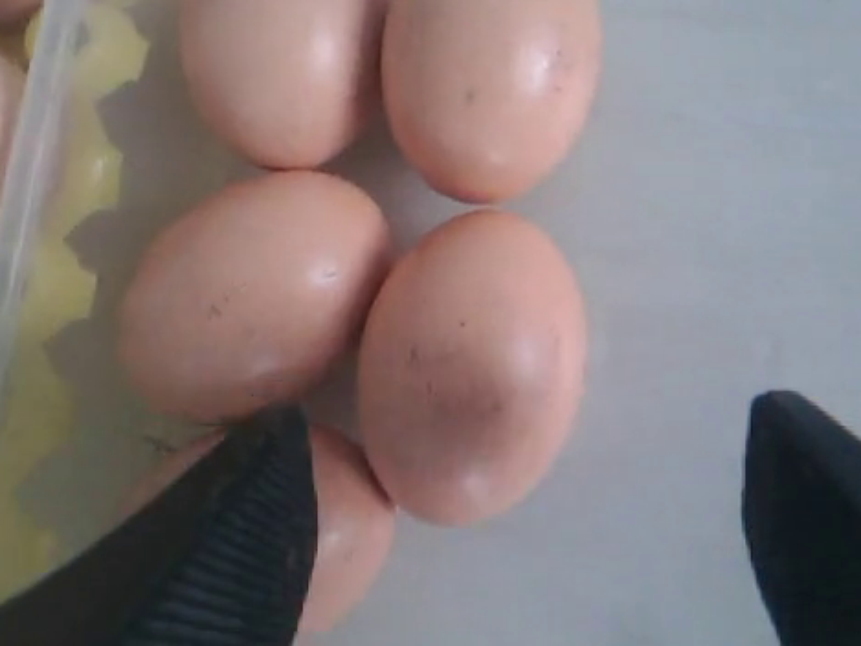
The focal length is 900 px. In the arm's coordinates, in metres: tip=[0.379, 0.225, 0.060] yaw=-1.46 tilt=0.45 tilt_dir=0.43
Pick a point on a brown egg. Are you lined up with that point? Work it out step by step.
Brown egg: pixel (474, 336)
Going straight down, the gripper lands at: (551, 422)
Error right in the picture ≈ -0.013 m
Error up in the picture ≈ 0.015 m
Picture right, in the arm's axes = (cos(yaw), sin(yaw)) = (cos(-1.46), sin(-1.46)) = (0.111, -0.994)
Picture up, in the arm's axes = (-sin(yaw), cos(yaw)) = (0.994, 0.111)
Move = error right * picture right + error up * picture up = -0.013 * (0.111, -0.994) + 0.015 * (0.994, 0.111) = (0.013, 0.015) m
Target = tip + move = (0.379, 0.225) + (0.013, 0.015) = (0.392, 0.240) m
Distance to move = sqrt(0.013^2 + 0.015^2) = 0.01985 m
Lined up (within 0.02 m)? 0.01985 < 0.02, so yes
